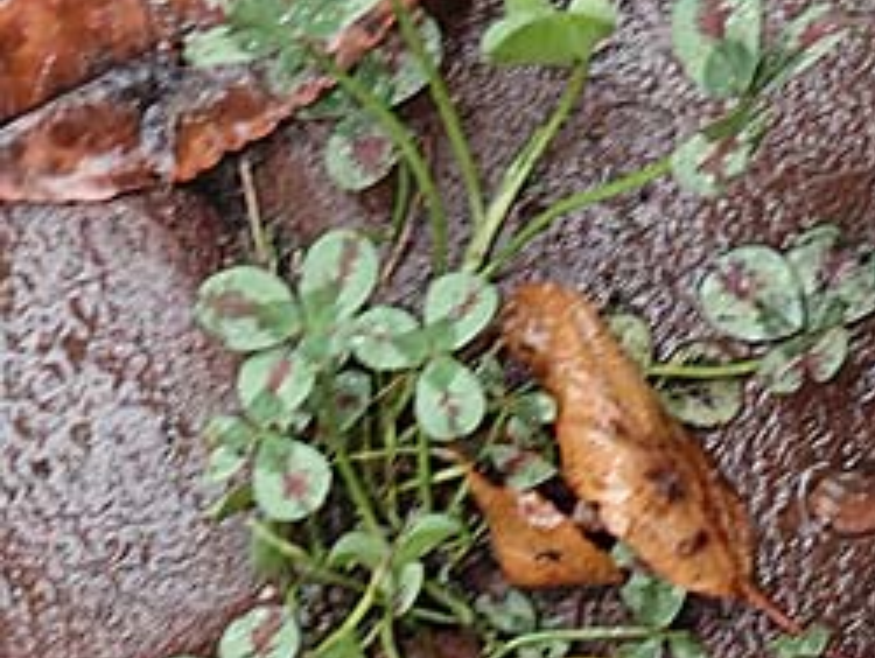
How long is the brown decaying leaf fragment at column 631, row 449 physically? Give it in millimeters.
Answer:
46 millimeters.
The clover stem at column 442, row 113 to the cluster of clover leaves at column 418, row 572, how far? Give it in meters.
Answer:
0.057 meters.
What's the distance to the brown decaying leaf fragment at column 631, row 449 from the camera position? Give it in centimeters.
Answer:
46.6 centimeters.
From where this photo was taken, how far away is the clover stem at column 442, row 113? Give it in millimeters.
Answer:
483 millimeters.
